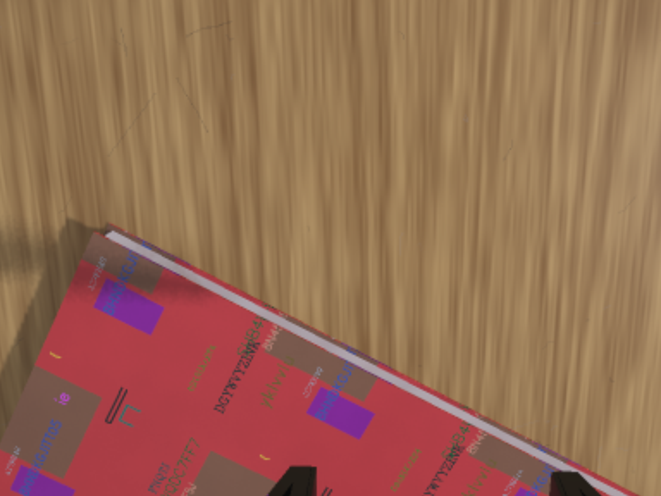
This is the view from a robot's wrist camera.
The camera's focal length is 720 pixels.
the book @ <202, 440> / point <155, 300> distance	4.8 cm
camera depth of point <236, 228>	22.4 cm
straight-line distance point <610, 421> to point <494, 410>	3.8 cm
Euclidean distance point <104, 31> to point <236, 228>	6.7 cm
